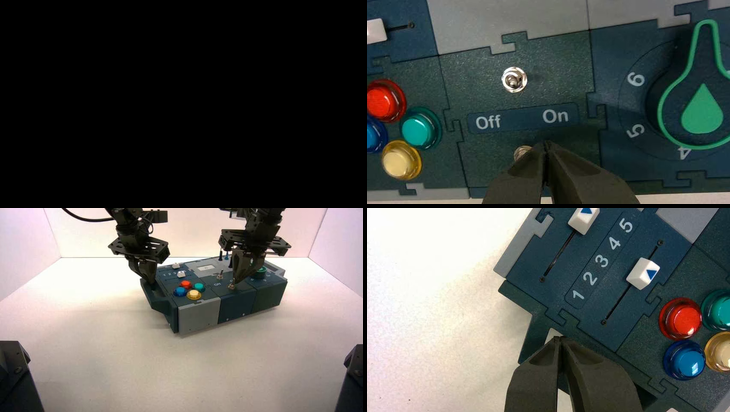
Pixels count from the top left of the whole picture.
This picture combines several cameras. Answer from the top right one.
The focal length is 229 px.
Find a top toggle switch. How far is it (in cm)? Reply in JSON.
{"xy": [513, 79], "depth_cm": 14.7}
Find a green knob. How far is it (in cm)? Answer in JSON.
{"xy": [702, 100], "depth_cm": 11.2}
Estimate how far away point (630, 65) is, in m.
0.134
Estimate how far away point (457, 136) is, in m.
0.164
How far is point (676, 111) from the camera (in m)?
0.116
